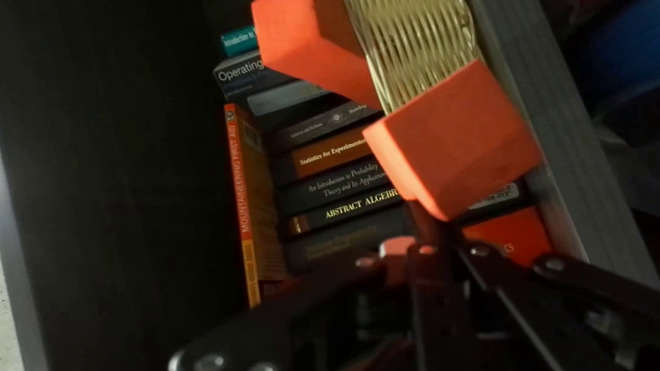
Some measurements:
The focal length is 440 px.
Q1. How far does the wicker basket at (x=412, y=25) lie from the point of view of this shot? Use a full sentence.
A1. Relative to the camera, the wicker basket at (x=412, y=25) sits at a depth of 25.2 centimetres.

Q2. How far are the wicker basket at (x=412, y=25) and pixel (x=409, y=1) from each other? Use a full sentence.
A2. In the real scene, the wicker basket at (x=412, y=25) and pixel (x=409, y=1) are separated by 1.3 centimetres, point to point.

Q3. Estimate how far from the lens pixel (x=182, y=123) is. Tell me briefly.
A3. The depth of pixel (x=182, y=123) is 54.7 centimetres.

